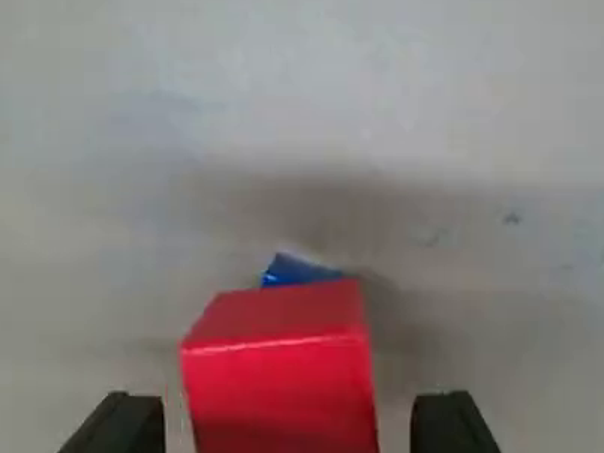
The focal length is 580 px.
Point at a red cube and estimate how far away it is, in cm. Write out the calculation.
Position in the image: (287, 432)
Opposite edges: (189, 406), (372, 386)
Size in pixels = sqrt((372 - 189)^2 + (406 - 386)^2) = 184 px
True size ≈ 4.7 cm
Depth = focal length * true size / size in pixels = 580 * 4.7 / 184 = 14.8 cm
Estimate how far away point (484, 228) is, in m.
0.25
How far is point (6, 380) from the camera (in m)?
0.26
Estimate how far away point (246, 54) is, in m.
0.24
